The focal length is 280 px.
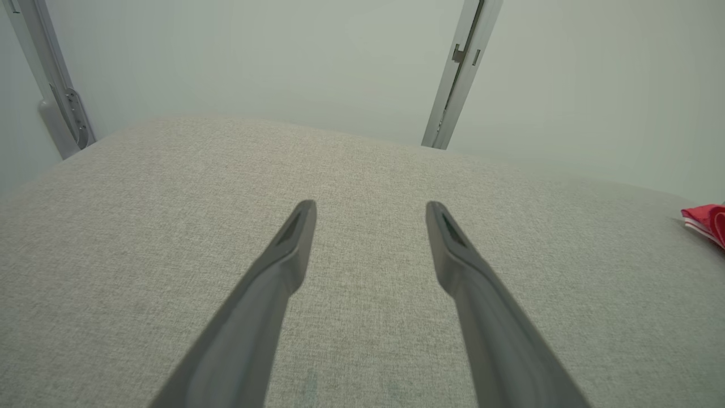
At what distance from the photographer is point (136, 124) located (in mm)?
390

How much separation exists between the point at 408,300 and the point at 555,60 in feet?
2.332

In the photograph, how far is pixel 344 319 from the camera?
18.6cm

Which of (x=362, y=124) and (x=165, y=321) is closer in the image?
(x=165, y=321)

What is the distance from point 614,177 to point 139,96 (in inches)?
53.85

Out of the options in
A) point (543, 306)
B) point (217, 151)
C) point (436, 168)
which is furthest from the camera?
point (436, 168)

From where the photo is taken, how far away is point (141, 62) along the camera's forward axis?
671 millimetres

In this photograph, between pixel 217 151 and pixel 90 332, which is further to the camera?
pixel 217 151

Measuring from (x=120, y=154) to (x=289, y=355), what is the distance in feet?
1.009

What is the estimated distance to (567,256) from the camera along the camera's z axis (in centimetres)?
26.9

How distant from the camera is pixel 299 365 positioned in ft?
0.532

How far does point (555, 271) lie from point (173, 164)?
40.5 centimetres

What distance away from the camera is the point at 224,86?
70.0 cm

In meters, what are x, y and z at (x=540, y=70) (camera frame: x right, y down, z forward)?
(0.424, -0.297, 0.640)

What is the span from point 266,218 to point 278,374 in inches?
5.09

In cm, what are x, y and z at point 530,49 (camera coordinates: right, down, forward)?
(38.5, -33.4, 61.6)

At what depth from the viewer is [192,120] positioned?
0.402 meters

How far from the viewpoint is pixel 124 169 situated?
28.1cm

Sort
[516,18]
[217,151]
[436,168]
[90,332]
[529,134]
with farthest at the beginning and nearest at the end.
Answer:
[529,134] > [516,18] > [436,168] > [217,151] > [90,332]

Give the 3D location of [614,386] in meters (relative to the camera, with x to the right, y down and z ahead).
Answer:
(0.174, 0.133, 0.178)

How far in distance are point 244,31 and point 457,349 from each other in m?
0.736

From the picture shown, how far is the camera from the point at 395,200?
0.297m

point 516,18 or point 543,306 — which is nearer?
point 543,306
